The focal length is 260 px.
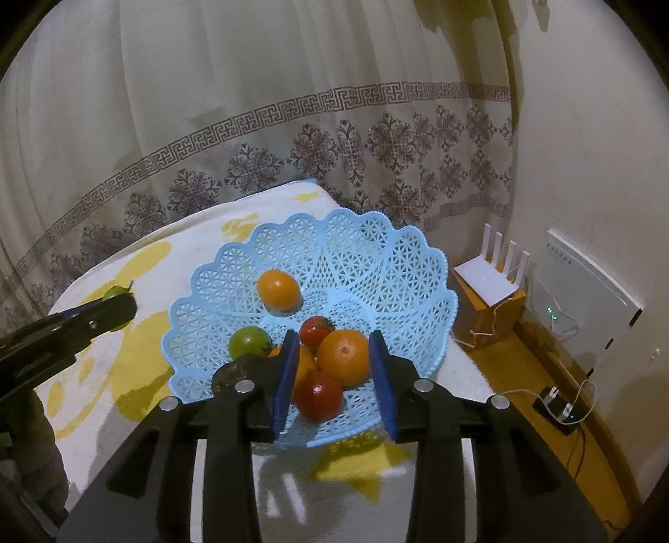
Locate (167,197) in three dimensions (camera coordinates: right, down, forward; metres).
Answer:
(-0.401, -0.184, 0.513)

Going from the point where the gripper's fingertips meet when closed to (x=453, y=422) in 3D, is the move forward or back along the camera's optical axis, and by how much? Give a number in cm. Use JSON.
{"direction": "back", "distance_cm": 7.1}

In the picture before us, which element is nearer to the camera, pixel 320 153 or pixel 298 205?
pixel 298 205

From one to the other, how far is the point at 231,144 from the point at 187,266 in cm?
32.2

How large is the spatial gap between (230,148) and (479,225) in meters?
0.866

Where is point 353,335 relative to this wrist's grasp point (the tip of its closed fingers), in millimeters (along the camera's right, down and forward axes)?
(13, 4, 32)

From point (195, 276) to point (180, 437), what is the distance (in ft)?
0.606

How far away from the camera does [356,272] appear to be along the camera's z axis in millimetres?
244

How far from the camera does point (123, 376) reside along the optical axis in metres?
0.208

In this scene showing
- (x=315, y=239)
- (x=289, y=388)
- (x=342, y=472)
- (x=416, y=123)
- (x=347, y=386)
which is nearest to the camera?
(x=289, y=388)

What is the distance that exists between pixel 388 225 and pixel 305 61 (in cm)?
49.1

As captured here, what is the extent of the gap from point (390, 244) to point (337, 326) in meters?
0.086

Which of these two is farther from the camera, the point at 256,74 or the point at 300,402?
the point at 256,74

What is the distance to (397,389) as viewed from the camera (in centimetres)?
7.8

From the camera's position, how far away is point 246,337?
180mm

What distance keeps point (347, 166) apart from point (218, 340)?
448mm

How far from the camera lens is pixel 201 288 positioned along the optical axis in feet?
0.701

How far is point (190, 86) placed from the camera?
38.5 centimetres

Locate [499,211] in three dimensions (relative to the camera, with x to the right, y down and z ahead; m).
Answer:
(0.594, -0.217, 0.748)

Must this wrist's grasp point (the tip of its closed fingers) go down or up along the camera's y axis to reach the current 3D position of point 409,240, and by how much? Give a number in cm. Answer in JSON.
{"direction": "up", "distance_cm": 6.4}

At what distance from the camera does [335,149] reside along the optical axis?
567 mm

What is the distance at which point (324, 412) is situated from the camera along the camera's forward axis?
0.127m

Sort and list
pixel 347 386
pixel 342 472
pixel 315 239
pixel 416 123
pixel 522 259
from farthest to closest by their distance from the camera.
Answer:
pixel 522 259 > pixel 416 123 > pixel 315 239 > pixel 347 386 > pixel 342 472

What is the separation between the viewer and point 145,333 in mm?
259

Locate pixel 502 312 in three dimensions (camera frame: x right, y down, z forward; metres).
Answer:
(0.607, 0.140, 0.758)

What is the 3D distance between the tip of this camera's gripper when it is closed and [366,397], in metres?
0.044

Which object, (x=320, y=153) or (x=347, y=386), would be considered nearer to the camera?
(x=347, y=386)
